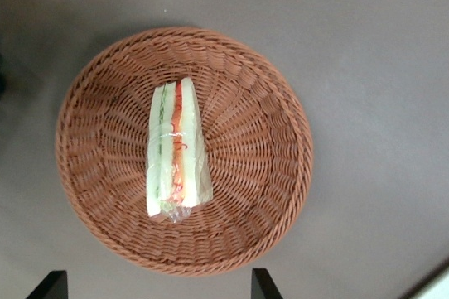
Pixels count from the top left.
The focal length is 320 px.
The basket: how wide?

I'd estimate 287 mm.

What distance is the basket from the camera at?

Roughly 385 mm.

